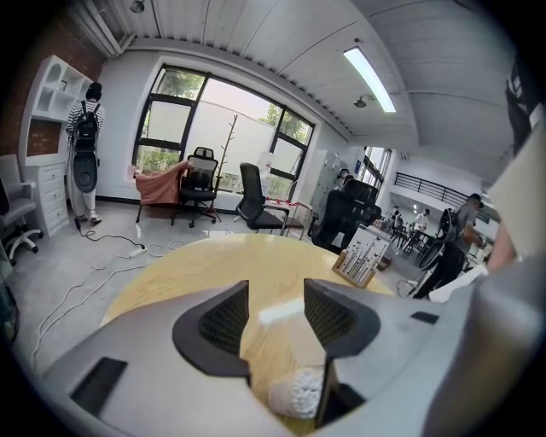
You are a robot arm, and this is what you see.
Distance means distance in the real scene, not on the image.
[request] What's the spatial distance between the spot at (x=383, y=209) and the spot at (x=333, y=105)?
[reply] Taking depth into account, the spot at (x=383, y=209) and the spot at (x=333, y=105) are 5.82 m apart.
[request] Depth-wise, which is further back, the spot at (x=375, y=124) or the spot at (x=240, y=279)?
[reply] Given the spot at (x=375, y=124) and the spot at (x=240, y=279), the farther one from the lens is the spot at (x=375, y=124).
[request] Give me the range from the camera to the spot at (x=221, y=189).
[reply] Looking through the camera, the spot at (x=221, y=189) is about 2.53 m away.
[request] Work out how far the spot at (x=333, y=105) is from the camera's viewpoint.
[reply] The depth at the spot at (x=333, y=105) is 2.20 m.
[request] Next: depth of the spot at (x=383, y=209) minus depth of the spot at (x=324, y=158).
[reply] Behind the spot at (x=324, y=158), at a greater camera distance, sits the spot at (x=383, y=209), by 2.93 m.
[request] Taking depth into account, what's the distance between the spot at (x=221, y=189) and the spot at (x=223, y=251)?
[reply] From the spot at (x=221, y=189) to the spot at (x=223, y=251) it is 2.54 m.
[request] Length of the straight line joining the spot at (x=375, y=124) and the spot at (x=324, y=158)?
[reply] Going straight from the spot at (x=375, y=124) to the spot at (x=324, y=158) covers 1.58 m.
